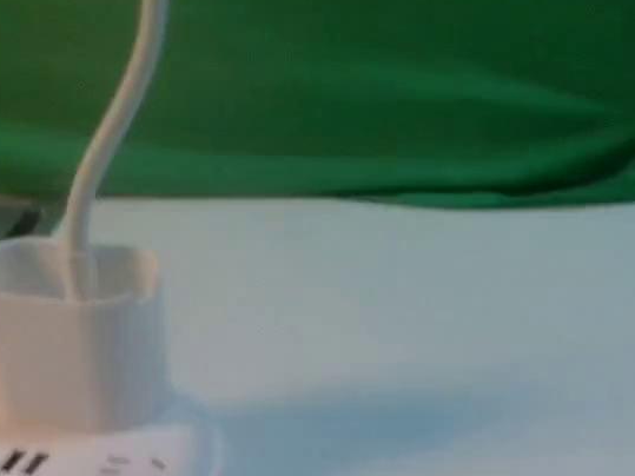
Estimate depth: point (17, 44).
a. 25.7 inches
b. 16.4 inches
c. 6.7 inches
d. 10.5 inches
a. 25.7 inches

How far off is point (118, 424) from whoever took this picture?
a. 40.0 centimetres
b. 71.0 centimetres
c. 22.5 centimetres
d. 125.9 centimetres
a. 40.0 centimetres

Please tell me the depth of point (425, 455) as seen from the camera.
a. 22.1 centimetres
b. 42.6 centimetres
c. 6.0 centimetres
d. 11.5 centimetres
b. 42.6 centimetres

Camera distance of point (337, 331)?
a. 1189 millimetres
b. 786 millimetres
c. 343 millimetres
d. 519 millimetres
d. 519 millimetres

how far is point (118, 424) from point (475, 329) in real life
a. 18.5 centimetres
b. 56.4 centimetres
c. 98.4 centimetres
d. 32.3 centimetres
a. 18.5 centimetres

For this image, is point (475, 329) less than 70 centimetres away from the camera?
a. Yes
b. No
a. Yes

